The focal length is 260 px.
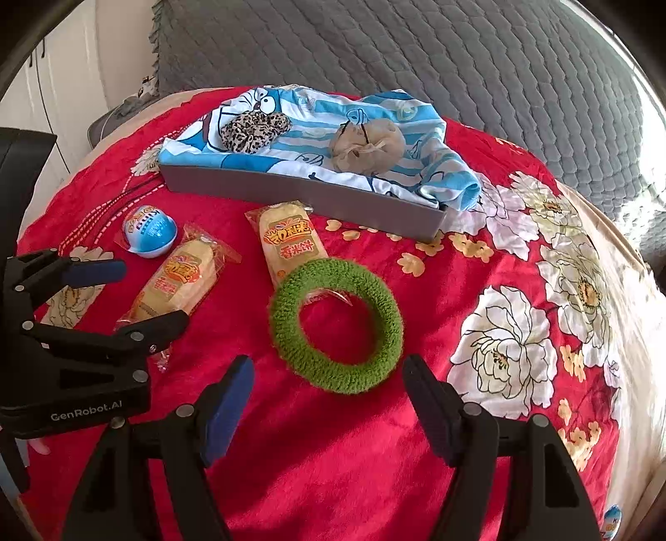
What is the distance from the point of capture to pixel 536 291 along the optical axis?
0.18m

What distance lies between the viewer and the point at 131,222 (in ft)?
0.55

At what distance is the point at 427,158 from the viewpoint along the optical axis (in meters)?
0.24

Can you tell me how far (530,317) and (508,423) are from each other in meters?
0.14

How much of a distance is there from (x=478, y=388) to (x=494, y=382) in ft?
0.05

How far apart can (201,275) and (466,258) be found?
0.20 m

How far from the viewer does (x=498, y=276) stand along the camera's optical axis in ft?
0.58

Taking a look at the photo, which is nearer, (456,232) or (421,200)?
(421,200)

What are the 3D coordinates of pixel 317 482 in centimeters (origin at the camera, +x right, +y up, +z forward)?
(-0.7, -10.2, 10.8)

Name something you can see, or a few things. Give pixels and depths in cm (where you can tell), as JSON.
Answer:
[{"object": "grey quilted cover", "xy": [416, 46]}, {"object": "green fuzzy scrunchie", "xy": [337, 325], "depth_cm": 16.4}, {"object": "red floral blanket", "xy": [479, 258], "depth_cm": 18.8}]

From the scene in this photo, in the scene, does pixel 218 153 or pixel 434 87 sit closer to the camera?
pixel 218 153

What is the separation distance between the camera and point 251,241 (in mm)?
200

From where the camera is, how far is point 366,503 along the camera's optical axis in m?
0.11

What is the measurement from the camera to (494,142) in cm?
33.9

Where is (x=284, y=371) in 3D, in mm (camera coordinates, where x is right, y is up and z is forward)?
(-28, -49, 147)

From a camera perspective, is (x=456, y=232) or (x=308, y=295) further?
(x=456, y=232)

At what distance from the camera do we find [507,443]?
0.192ft

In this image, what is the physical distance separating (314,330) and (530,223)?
281mm
